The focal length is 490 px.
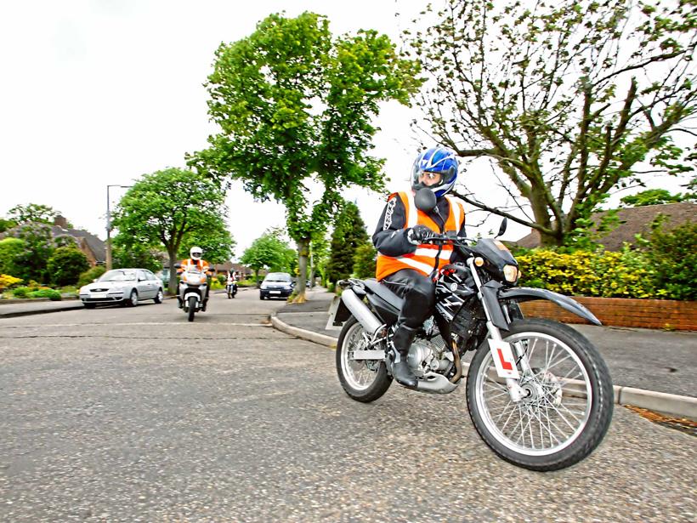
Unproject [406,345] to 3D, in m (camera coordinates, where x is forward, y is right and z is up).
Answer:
(3.55, 0.43, -0.62)

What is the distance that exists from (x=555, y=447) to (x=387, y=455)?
3.20ft

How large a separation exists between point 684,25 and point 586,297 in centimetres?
627

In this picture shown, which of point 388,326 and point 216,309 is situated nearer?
point 388,326

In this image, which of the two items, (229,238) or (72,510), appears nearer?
(72,510)

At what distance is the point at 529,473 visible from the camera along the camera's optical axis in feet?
9.00

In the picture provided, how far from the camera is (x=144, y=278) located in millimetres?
22516

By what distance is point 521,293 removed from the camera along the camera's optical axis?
9.72ft

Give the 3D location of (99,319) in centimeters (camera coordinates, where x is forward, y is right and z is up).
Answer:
(1304, -670, -155)

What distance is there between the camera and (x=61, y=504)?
7.52ft

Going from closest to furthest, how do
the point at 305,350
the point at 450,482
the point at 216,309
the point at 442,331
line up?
the point at 450,482
the point at 442,331
the point at 305,350
the point at 216,309

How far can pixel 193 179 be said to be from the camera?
34031 millimetres

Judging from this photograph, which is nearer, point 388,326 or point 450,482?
point 450,482

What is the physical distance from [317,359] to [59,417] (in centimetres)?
350

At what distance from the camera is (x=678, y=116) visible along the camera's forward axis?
35.7 ft

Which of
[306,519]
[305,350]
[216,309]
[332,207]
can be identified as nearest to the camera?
[306,519]

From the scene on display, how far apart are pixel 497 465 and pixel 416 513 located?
81cm

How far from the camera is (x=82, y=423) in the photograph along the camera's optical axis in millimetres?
3547

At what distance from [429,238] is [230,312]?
14489 millimetres

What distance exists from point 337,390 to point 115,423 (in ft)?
6.50

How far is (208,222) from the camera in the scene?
3450cm

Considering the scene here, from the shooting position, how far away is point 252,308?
19.9 metres

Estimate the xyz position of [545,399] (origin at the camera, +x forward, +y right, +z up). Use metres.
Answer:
(2.74, 1.11, -0.78)
